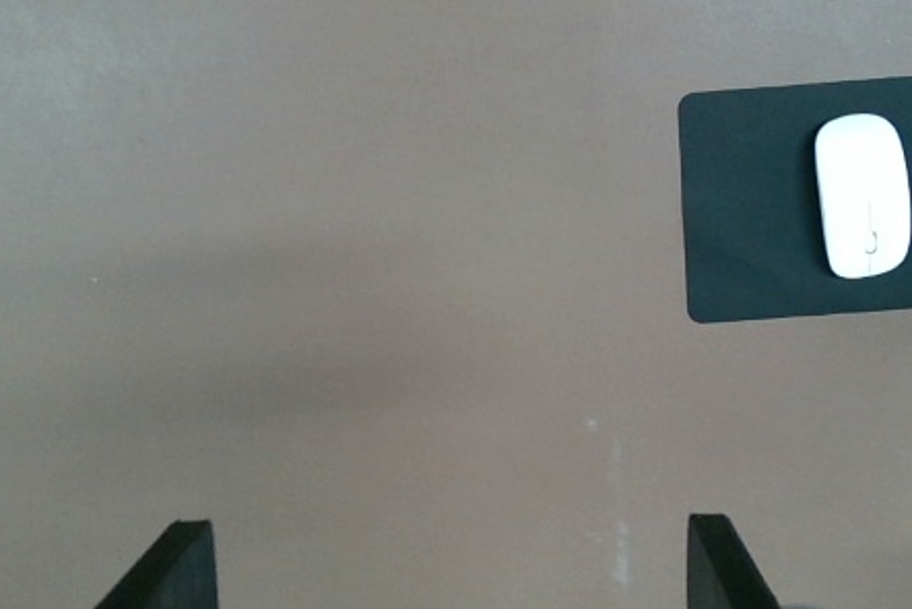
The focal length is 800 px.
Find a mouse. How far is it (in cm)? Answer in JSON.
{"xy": [863, 188], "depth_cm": 52.9}
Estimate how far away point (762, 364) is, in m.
0.571
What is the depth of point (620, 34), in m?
0.535
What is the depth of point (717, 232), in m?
0.556
